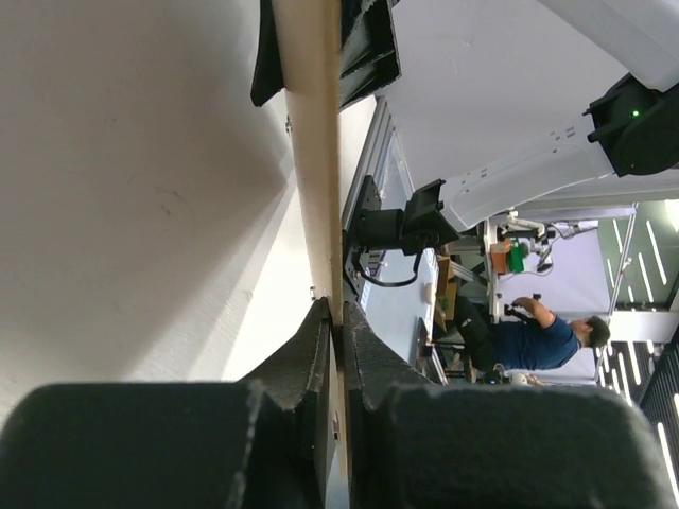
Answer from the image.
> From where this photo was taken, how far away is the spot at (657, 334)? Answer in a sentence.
The range from the camera to the spot at (657, 334) is 184 inches.
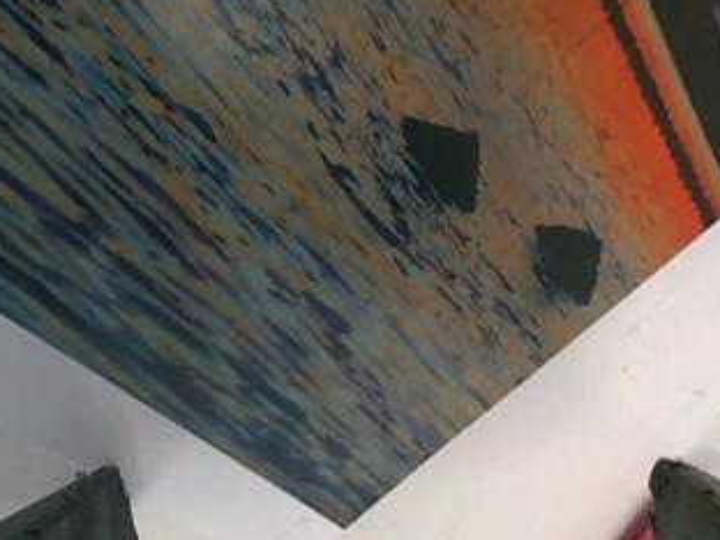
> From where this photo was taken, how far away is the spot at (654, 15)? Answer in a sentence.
The range from the camera to the spot at (654, 15) is 6 inches.
